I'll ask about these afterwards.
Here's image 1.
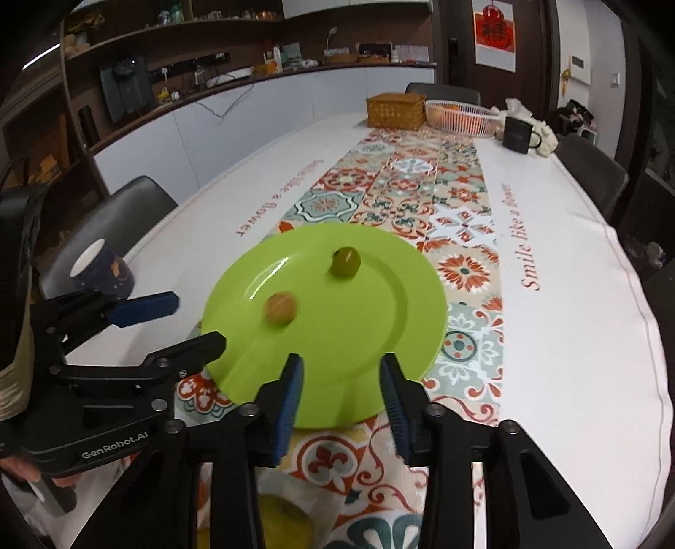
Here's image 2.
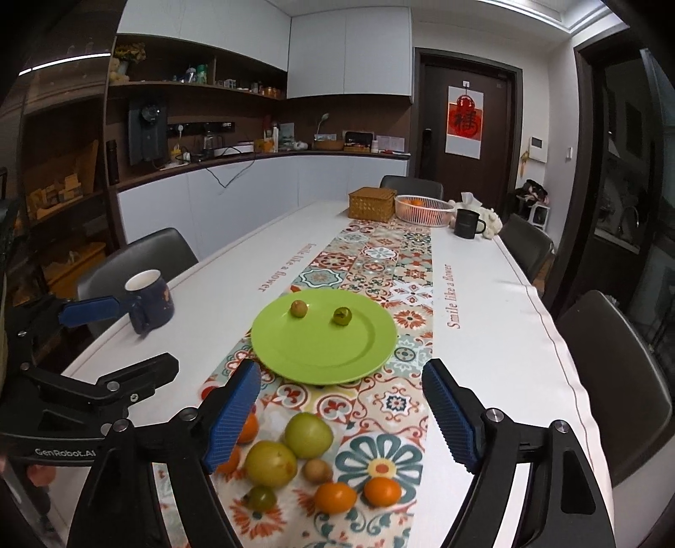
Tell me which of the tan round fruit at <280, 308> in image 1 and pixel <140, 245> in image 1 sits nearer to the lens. The tan round fruit at <280, 308> in image 1
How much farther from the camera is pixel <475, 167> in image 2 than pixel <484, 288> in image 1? 67.9 inches
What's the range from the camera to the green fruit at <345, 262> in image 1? 9.5 inches
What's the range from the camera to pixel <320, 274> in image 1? 10.3 inches
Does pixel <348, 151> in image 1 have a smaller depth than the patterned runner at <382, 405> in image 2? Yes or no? No
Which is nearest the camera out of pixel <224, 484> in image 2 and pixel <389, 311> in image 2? Pixel <224, 484> in image 2
